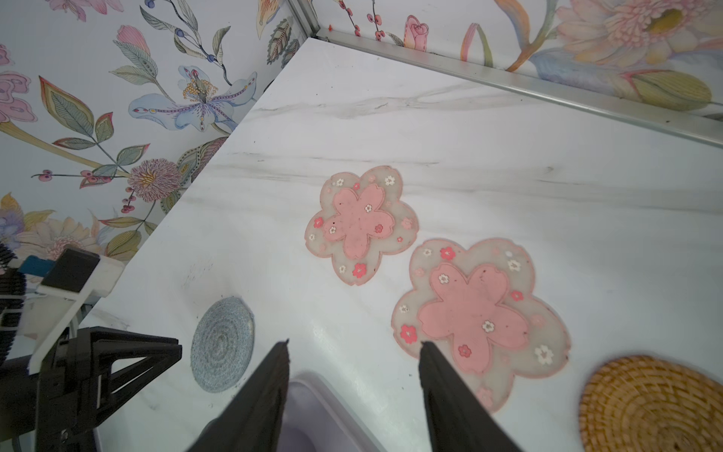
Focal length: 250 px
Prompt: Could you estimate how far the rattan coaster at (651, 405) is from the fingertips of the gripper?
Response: ~25.3 cm

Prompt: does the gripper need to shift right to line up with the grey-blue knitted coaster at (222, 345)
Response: No

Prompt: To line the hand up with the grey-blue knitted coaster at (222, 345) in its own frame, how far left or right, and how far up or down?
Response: 18.2 cm left, 21.6 cm down

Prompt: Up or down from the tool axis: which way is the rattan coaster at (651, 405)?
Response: Down

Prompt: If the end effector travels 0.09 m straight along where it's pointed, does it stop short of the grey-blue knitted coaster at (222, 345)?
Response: Yes

